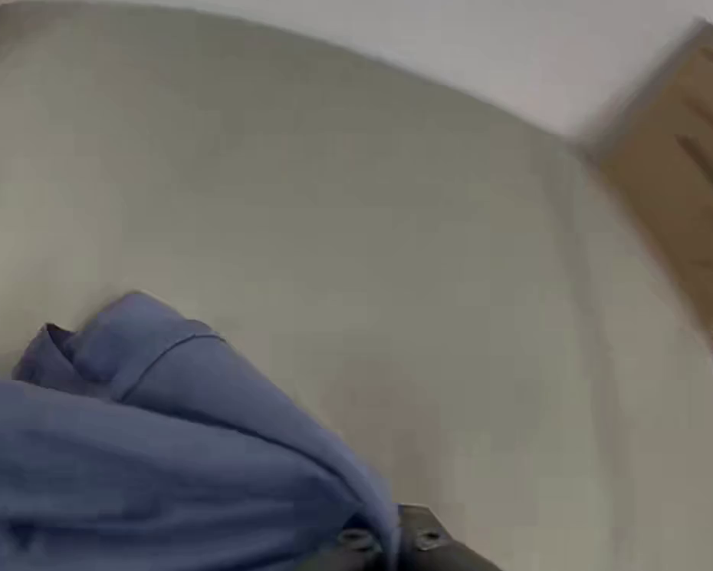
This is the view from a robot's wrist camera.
Camera distance of pixel [481, 127]? Measure in inches. Leave out the unit. Answer: 30.6
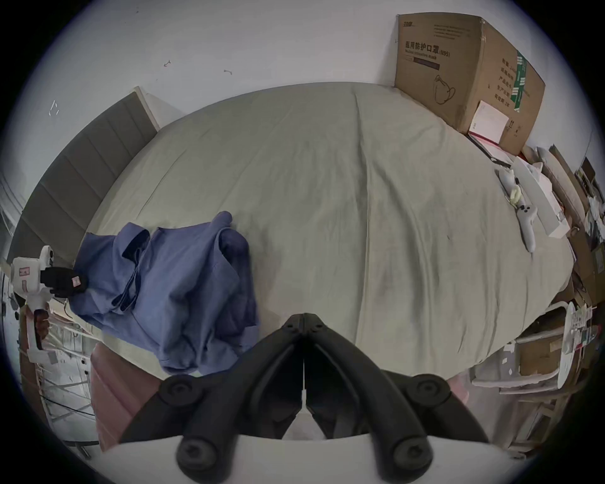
Camera distance of pixel [278, 138]? Measure in inches. Leave out the unit. Answer: 14.2
